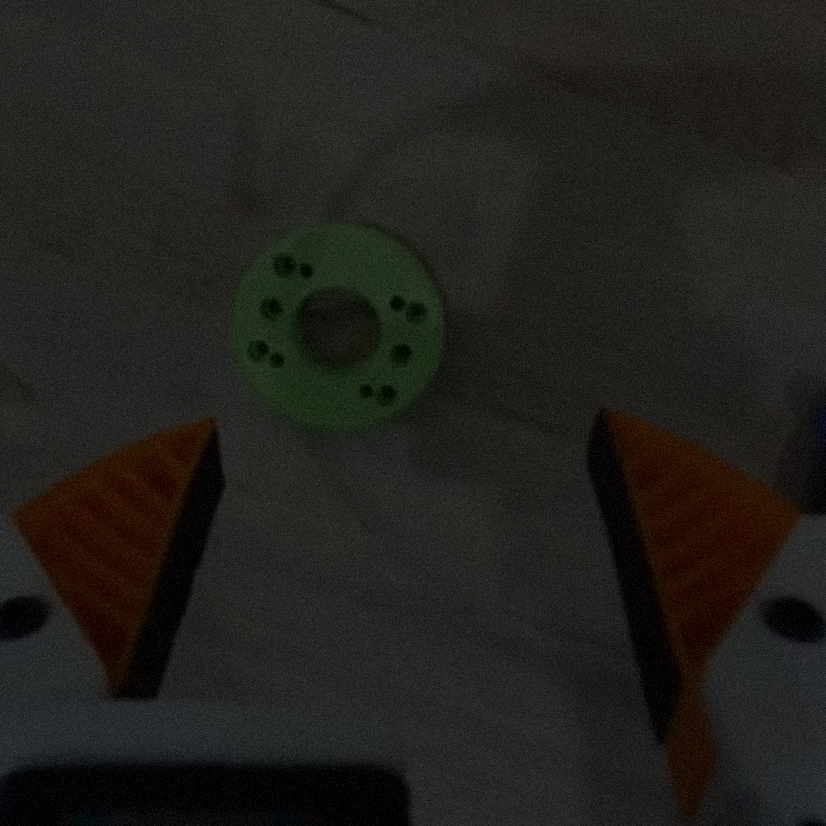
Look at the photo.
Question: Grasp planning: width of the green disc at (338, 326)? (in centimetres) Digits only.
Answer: 8.7

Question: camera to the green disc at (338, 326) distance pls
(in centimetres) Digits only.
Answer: 36.3

